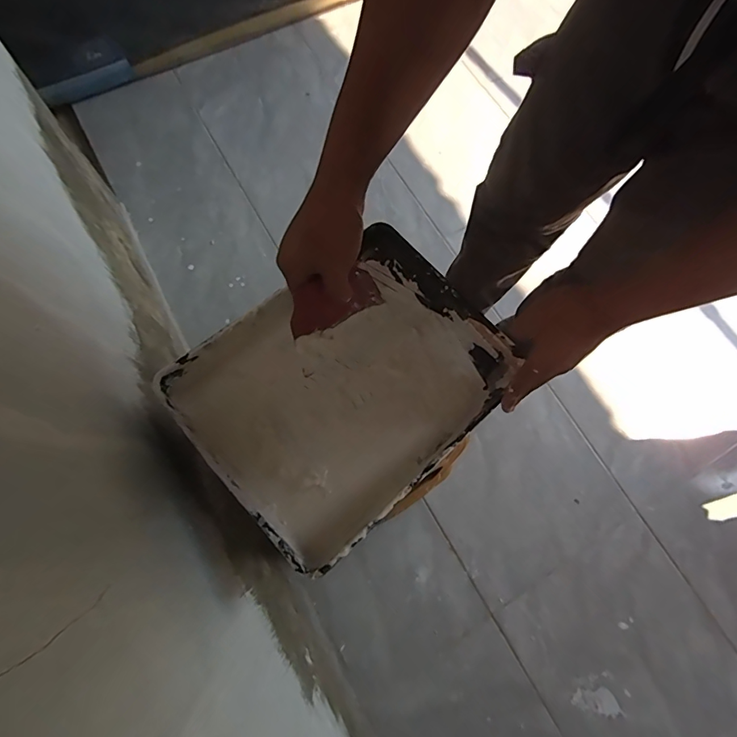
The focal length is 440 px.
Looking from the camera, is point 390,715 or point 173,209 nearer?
point 390,715

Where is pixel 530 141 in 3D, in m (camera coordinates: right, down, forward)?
(0.209, -0.294, 0.564)

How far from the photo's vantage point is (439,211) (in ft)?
4.026

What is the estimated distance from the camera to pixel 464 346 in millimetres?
555

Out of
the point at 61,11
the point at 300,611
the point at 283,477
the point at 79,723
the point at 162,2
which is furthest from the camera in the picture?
the point at 162,2

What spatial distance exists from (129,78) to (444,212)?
0.935 metres

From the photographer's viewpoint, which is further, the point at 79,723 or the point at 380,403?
the point at 380,403

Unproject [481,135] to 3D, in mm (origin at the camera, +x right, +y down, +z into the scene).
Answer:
(307, -629, 1183)

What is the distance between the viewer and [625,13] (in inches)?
15.96

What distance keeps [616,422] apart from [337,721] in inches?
33.20

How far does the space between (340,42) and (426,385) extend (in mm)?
1287

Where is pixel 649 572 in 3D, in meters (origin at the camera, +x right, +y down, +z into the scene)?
(0.589, 0.428, 0.917)

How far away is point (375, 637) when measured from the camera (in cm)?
86.6

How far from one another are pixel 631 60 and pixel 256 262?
2.807 ft

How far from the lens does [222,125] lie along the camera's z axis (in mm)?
1191

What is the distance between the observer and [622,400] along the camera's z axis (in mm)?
1051

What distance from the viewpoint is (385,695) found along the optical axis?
0.833 m

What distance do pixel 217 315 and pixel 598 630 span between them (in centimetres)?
107.7

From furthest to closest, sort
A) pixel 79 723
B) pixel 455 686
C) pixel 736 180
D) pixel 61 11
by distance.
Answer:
pixel 61 11
pixel 455 686
pixel 736 180
pixel 79 723

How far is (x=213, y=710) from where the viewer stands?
0.311 meters

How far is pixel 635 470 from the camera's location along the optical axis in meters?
0.992

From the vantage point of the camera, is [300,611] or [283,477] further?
[300,611]

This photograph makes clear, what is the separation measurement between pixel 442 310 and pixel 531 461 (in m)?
0.571
